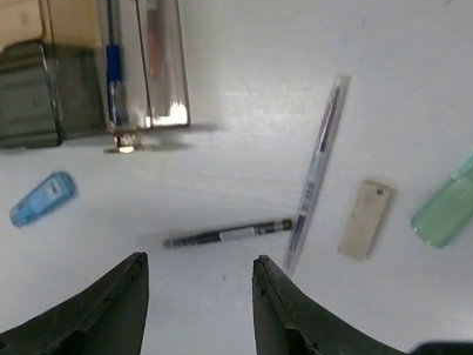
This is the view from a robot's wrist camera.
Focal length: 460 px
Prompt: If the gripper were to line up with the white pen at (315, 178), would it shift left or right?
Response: Easy: right.

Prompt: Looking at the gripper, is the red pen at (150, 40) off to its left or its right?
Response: Left, that's it.

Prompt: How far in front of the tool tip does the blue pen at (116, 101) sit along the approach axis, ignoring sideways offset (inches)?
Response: 9.2 inches ahead.

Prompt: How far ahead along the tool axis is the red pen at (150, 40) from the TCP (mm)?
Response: 253 millimetres forward.

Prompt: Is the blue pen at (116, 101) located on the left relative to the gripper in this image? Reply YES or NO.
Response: YES

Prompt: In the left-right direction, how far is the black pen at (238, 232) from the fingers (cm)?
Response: About 2.2 centimetres right.

